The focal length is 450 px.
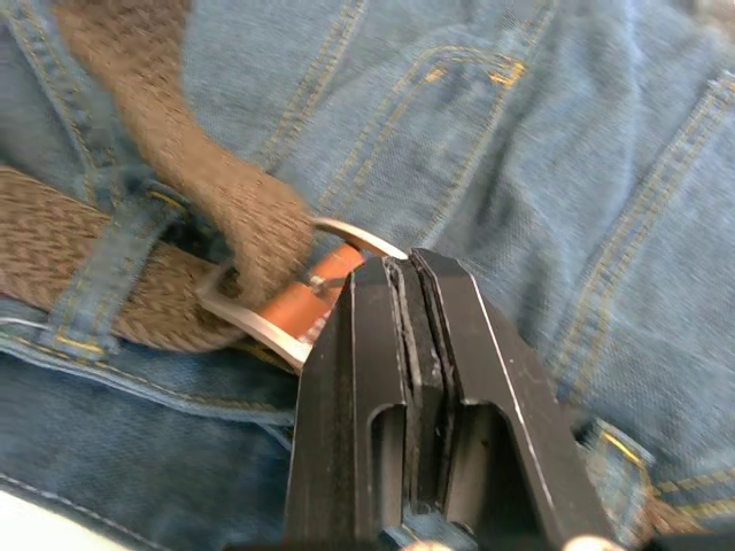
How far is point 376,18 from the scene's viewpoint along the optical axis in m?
0.233

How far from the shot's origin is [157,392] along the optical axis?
118mm

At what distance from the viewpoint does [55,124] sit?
168mm

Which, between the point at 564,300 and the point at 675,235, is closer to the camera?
the point at 564,300

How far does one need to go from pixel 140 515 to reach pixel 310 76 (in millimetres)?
181

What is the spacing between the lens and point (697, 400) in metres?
0.123

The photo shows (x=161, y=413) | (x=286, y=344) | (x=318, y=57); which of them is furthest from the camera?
(x=318, y=57)

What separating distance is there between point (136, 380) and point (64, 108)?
118 mm

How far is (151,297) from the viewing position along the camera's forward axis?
121 mm

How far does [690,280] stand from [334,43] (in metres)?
0.186

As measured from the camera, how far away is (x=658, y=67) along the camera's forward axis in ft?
0.744

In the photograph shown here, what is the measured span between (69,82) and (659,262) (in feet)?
0.780

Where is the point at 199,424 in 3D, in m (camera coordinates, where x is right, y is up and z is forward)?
(-0.045, -0.041, 0.119)

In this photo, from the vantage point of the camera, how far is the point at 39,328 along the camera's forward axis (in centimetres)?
11.6

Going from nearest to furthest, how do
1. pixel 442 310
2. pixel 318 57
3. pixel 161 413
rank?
pixel 442 310 → pixel 161 413 → pixel 318 57

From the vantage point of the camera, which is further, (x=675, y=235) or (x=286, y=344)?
(x=675, y=235)

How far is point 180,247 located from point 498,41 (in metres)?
0.185

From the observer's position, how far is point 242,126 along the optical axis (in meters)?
0.186

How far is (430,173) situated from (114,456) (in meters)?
0.137

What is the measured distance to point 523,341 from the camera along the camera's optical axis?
0.066 meters

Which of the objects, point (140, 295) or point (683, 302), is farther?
point (683, 302)

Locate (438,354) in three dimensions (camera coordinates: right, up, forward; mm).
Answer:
(10, -12, 65)

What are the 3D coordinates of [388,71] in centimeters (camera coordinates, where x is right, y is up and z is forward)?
(0.9, 9.1, 20.7)
